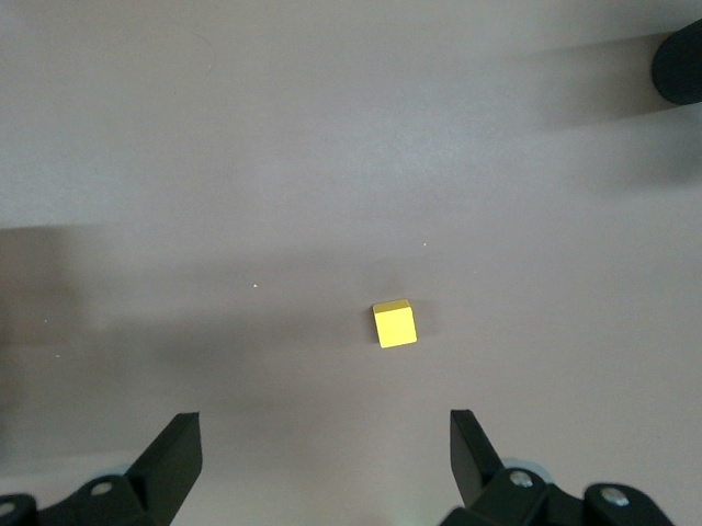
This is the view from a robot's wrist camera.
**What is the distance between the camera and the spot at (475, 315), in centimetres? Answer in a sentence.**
Its depth is about 61.5 cm.

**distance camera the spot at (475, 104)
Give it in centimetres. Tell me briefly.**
56.5 cm, roughly.

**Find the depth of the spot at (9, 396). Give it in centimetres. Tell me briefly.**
About 63.9 cm.

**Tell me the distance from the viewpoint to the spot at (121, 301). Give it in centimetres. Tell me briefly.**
Maybe 61.4 cm.

